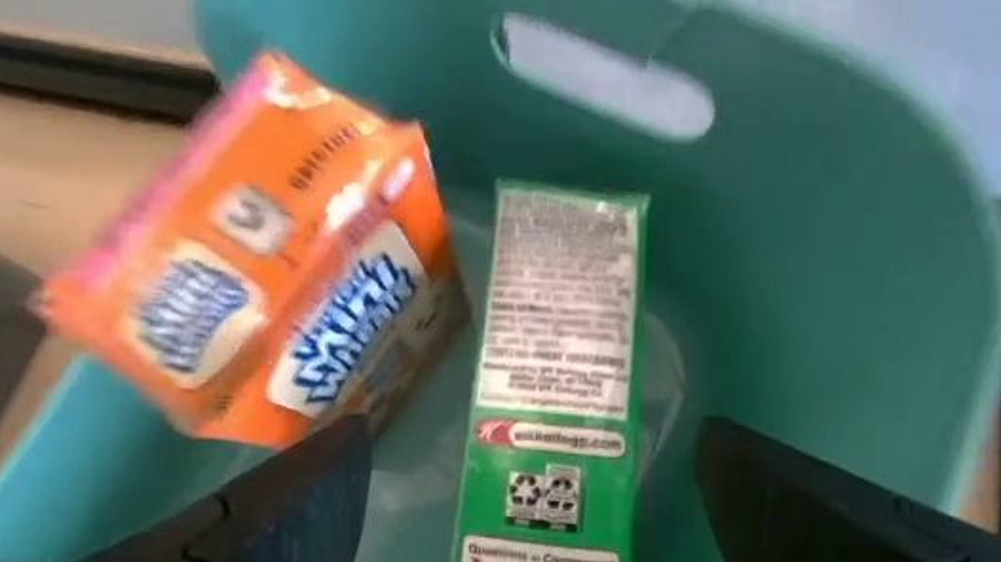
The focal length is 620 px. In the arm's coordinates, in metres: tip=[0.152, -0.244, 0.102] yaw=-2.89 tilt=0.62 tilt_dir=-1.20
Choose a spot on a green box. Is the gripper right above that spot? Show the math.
Green box: at (553, 418)
Going straight down, the gripper lands at: (540, 457)
Gap right in the picture ≈ 0.003 m
Gap up in the picture ≈ 0.008 m
Picture right, in the arm's axes = (cos(yaw), sin(yaw)) = (cos(-2.89), sin(-2.89)) = (-0.969, -0.249)
Picture up, in the arm's axes = (-sin(yaw), cos(yaw)) = (0.249, -0.969)
Move = gap right × picture right + gap up × picture up = 0.003 × (-0.969, -0.249) + 0.008 × (0.249, -0.969) = (-0.001, -0.008) m
Target = tip + move = (0.152, -0.244) + (-0.001, -0.008) = (0.151, -0.252) m
Distance to move = √((-0.001)² + (-0.008)²) = 0.008 m
Lined up (within 0.02 m)? 0.008 < 0.02, so yes
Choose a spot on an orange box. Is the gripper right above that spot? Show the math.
Orange box: at (257, 285)
Going straight down, the gripper lands at: (540, 457)
Gap right in the picture ≈ -0.051 m
Gap up in the picture ≈ 0.028 m
Picture right, in the arm's axes = (cos(yaw), sin(yaw)) = (cos(-2.89), sin(-2.89)) = (-0.969, -0.249)
Picture up, in the arm's axes = (-sin(yaw), cos(yaw)) = (0.249, -0.969)
Move = gap right × picture right + gap up × picture up = -0.051 × (-0.969, -0.249) + 0.028 × (0.249, -0.969) = (0.056, -0.014) m
Target = tip + move = (0.152, -0.244) + (0.056, -0.014) = (0.208, -0.258) m
Distance to move = √(0.056² + (-0.014)²) = 0.058 m
Lined up (within 0.02 m)? 0.058 ≥ 0.02, so no
